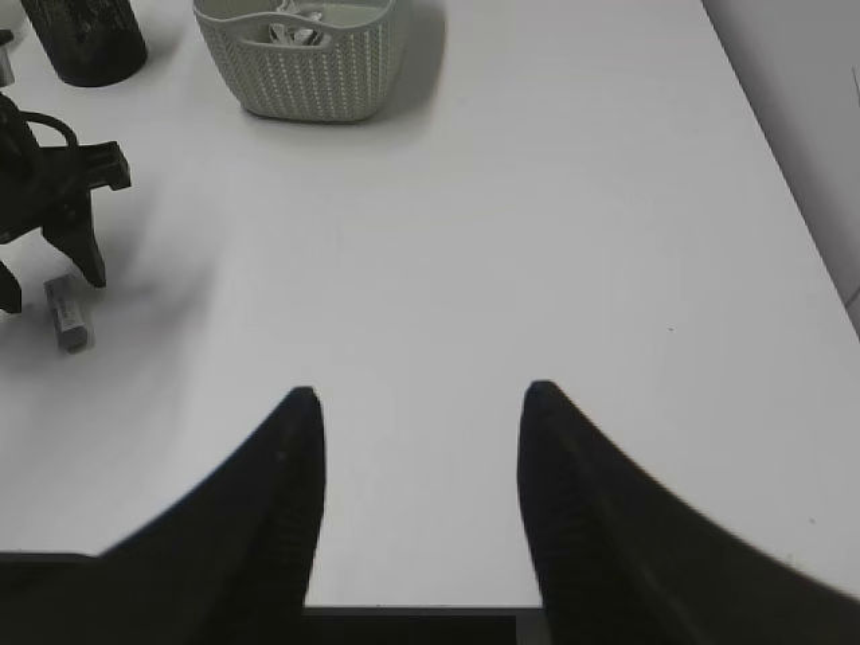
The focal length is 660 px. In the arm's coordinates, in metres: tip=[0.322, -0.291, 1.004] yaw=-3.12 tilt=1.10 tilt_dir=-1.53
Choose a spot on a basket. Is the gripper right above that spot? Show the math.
Basket: at (304, 61)
Going straight down, the gripper lands: below the image
Offset right in the image ≈ -0.084 m
Offset up in the image ≈ 0.370 m
Image right, in the arm's axes = (cos(yaw), sin(yaw)) = (cos(-3.12), sin(-3.12)) = (-1.000, -0.022)
Image up, in the arm's axes = (-sin(yaw), cos(yaw)) = (0.022, -1.000)
Move = offset right × image right + offset up × image up = -0.084 × (-1.000, -0.022) + 0.370 × (0.022, -1.000) = (0.092, -0.368) m
New position = tip + move = (0.322, -0.291) + (0.092, -0.368) = (0.414, -0.659) m
Distance to move = √(0.092² + (-0.368)²) = 0.379 m
Lined up (within 0.02 m)? 0.379 ≥ 0.02, so no
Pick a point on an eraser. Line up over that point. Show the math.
Eraser: at (63, 312)
Going straight down, the gripper lands: below the image
Offset right in the image ≈ -0.220 m
Offset up in the image ≈ 0.192 m
Image right, in the arm's axes = (cos(yaw), sin(yaw)) = (cos(-3.12), sin(-3.12)) = (-1.000, -0.022)
Image up, in the arm's axes = (-sin(yaw), cos(yaw)) = (0.022, -1.000)
Move = offset right × image right + offset up × image up = -0.220 × (-1.000, -0.022) + 0.192 × (0.022, -1.000) = (0.224, -0.187) m
New position = tip + move = (0.322, -0.291) + (0.224, -0.187) = (0.546, -0.478) m
Distance to move = √(0.224² + (-0.187)²) = 0.292 m
Lined up before moving (within 0.02 m)? 0.292 ≥ 0.02, so no
